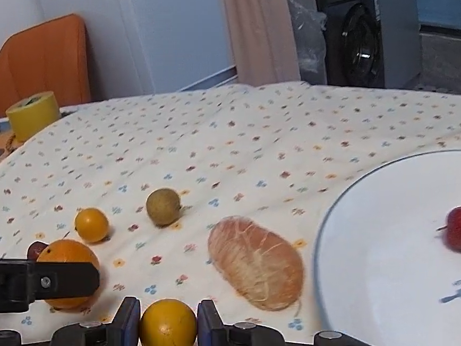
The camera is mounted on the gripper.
> need width of the peeled pomelo segment near <255, 261>
Just about 0.038m.
> How far into the scene is the round white ceramic plate near <388, 280>, counting from the camera?
Maybe 0.183m.
